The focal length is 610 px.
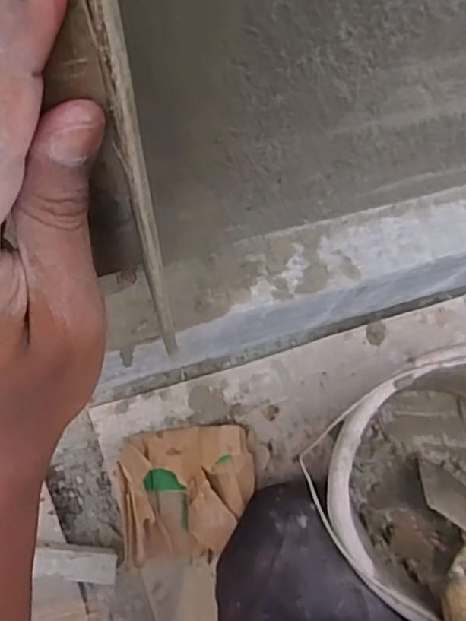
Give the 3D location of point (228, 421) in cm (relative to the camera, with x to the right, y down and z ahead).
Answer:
(-0.7, 12.3, 66.3)

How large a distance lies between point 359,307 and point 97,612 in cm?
43.7

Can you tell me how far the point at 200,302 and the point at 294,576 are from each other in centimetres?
25.2

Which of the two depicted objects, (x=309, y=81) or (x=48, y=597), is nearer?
(x=309, y=81)

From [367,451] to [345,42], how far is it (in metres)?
0.47

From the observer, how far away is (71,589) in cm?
63.9

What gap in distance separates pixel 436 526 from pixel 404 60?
0.49 m

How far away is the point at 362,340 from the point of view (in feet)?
2.24

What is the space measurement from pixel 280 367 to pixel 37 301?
1.703 ft

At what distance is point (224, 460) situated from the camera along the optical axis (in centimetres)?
62.2

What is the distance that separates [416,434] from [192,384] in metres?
0.24

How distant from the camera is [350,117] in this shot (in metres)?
0.36

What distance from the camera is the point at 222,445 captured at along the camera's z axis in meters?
0.63

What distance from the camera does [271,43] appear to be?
0.902 ft

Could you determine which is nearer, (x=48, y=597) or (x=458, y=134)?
(x=458, y=134)

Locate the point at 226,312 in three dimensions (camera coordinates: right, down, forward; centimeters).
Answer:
(-0.7, 0.3, 49.8)

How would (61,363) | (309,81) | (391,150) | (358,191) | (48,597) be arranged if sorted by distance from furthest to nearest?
1. (48,597)
2. (358,191)
3. (391,150)
4. (309,81)
5. (61,363)

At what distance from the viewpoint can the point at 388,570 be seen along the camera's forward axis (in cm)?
54.9

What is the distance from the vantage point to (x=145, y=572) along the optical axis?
0.65 meters

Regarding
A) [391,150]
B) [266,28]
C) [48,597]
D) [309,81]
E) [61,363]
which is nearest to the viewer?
[61,363]

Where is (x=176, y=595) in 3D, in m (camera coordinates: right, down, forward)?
(-0.063, 0.316, 0.648)

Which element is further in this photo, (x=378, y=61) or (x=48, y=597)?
(x=48, y=597)

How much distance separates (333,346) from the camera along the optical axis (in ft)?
2.23
